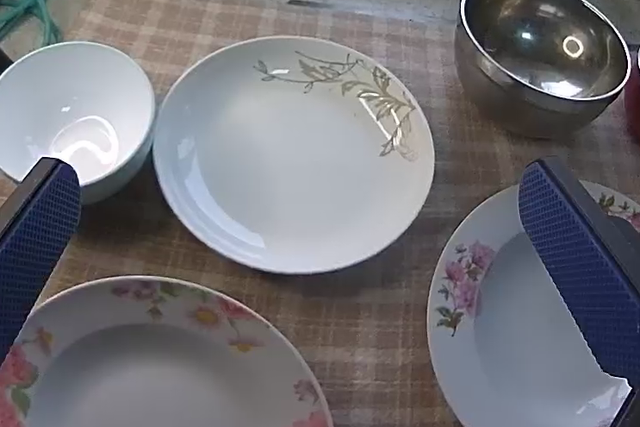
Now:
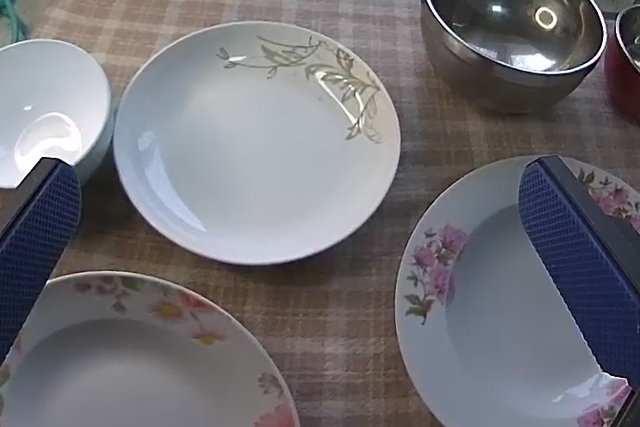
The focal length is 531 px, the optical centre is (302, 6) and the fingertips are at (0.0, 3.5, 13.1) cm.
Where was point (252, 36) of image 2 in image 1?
[291, 51]
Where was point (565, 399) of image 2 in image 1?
[587, 411]
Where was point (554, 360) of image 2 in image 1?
[574, 376]
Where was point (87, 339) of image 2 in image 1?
[120, 343]
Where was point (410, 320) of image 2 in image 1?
[441, 331]
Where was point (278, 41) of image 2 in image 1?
[316, 57]
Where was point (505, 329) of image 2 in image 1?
[530, 347]
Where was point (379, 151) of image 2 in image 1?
[412, 168]
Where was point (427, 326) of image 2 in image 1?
[457, 338]
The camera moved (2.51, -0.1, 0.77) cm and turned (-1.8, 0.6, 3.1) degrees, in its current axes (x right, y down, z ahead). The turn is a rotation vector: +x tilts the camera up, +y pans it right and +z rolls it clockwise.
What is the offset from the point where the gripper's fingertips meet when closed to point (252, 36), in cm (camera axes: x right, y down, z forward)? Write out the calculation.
Same point in image 1: (291, 51)
Lens distortion: small
Corrected for the turn = (291, 51) rotated by (1.8, -0.6, -3.1) degrees = (287, 35)
Parallax in x = 287 - 252 = 35 px
Pixels from centre = 287 - 302 = -15 px
Depth = (focal length * move right - pixels from centre * move ahead) / parallax = (531 * 2.51 - (-15) * 0.77) / 35 = (1332.81 - (-11.55)) / 35 = 1344.36 / 35 = 38.4 cm
Right of the camera = (x - centre x) * depth / focal length = (252 - 302) * 38.4 / 531 = -3.6 cm
Down from the camera = (y - centre y) * depth / focal length = (36 - 6) * 38.4 / 531 = 2.2 cm
From the fingertips = (right, down, depth) - fingertips = (-3.6, 2.2, 38.4) - (0.0, 3.5, 13.1) = (-3.6, -1.3, 25.3) cm
Between the fingers? no
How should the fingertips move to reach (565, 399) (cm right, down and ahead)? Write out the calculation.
Same point in image 1: (587, 411)
Lens distortion: too large to triangulate
Estimated depth ≈ 21.3 cm
Right of the camera ≈ 15.1 cm
Down from the camera ≈ 22.5 cm
From the fingertips = (right, down, depth) - fingertips = (15.1, 22.5, 21.3) - (0.0, 3.5, 13.1) = (15.1, 19.0, 8.2) cm
Between the fingers? no
